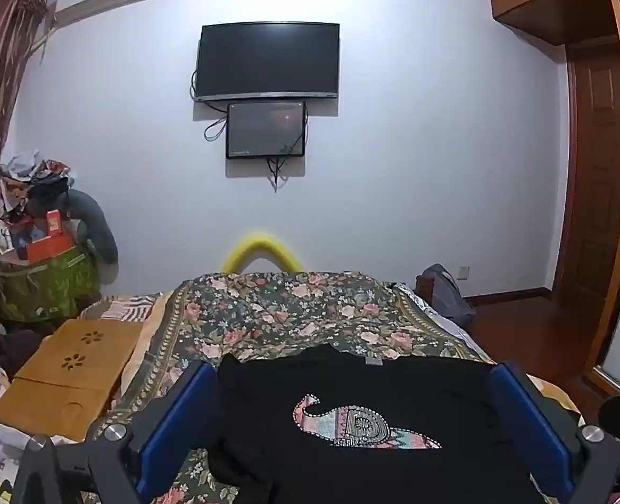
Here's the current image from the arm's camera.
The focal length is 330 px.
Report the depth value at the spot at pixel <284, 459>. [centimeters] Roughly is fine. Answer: 31 cm
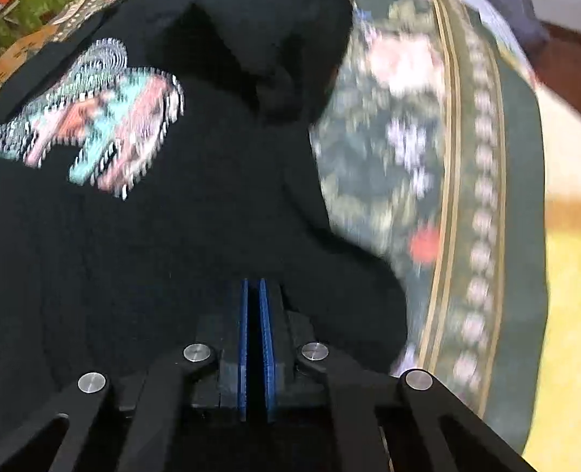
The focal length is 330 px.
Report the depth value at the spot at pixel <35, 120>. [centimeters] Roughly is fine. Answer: 18 cm
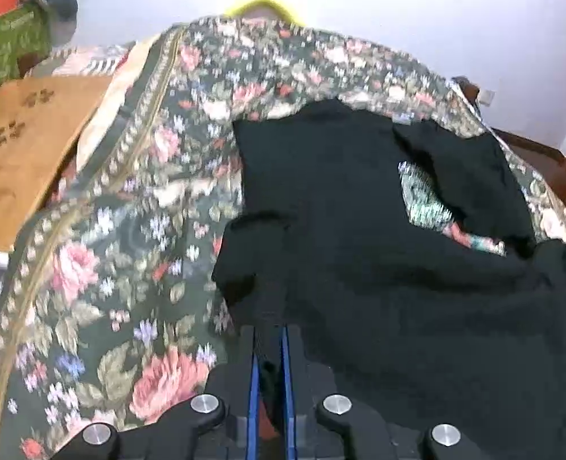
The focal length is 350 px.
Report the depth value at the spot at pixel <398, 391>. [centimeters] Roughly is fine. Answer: 17 cm
